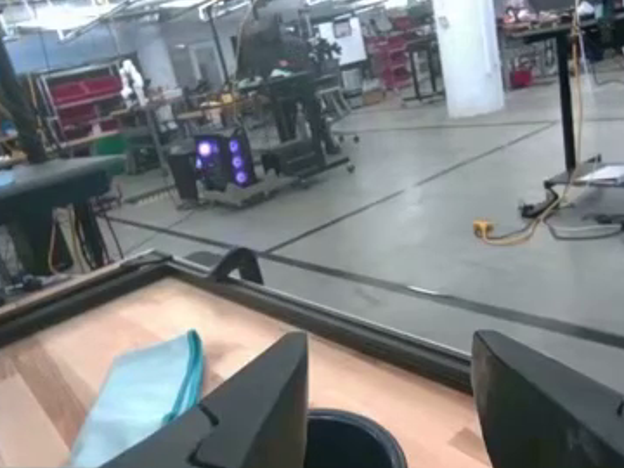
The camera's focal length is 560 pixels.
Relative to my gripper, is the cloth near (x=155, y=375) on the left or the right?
Left
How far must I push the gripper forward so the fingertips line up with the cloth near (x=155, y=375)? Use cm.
34.1 cm
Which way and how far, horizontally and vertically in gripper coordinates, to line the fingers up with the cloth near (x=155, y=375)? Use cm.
17.5 cm left and 22.4 cm down
